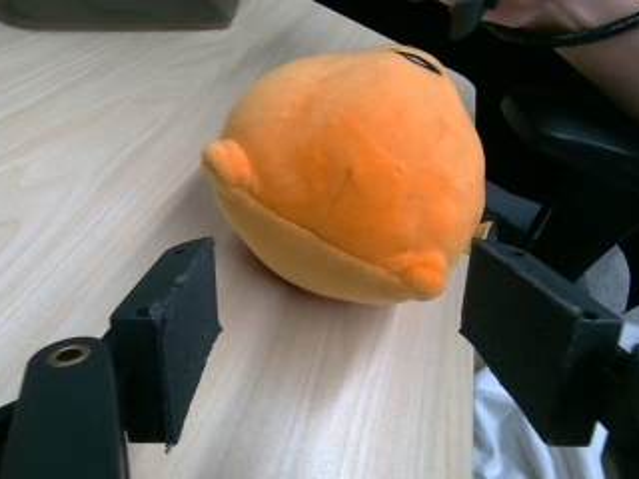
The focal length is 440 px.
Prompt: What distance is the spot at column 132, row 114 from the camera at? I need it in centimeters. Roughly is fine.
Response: ~27 cm

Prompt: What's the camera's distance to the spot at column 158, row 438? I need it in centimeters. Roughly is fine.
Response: ~7 cm

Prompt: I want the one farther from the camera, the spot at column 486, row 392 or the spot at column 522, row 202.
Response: the spot at column 522, row 202

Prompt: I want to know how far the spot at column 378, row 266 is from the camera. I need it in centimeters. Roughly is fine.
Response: ~17 cm

